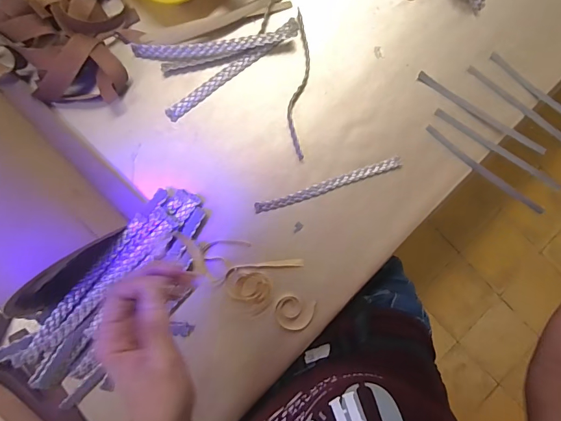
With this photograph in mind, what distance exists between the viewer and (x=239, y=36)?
0.417 meters

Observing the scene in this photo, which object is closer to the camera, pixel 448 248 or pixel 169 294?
pixel 169 294

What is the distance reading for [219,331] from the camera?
1.403 ft

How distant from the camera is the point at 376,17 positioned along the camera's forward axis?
432 millimetres

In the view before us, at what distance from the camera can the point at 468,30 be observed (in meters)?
0.433

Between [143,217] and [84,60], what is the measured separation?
161 millimetres

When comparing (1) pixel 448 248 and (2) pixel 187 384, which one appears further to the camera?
(1) pixel 448 248

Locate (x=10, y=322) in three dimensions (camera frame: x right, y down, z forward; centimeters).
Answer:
(-27.1, 11.3, 41.3)

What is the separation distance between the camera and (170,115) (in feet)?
1.388

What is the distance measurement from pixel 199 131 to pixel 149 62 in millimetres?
89

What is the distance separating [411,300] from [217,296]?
0.259m

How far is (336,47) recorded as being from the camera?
42.8cm

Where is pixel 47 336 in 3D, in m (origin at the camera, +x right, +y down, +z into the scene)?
(-0.221, 0.121, 0.387)

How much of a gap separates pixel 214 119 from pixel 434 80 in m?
0.254

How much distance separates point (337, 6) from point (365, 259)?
0.288 metres

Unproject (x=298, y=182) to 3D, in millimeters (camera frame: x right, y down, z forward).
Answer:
(21, -32, 431)

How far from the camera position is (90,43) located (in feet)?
1.307

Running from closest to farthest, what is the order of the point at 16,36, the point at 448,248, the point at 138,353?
1. the point at 138,353
2. the point at 16,36
3. the point at 448,248

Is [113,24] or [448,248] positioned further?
[448,248]

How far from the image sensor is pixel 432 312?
45.13 inches

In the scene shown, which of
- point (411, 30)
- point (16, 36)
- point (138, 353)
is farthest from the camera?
point (411, 30)

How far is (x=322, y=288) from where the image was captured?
0.425 meters

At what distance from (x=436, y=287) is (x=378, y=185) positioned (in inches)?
33.00
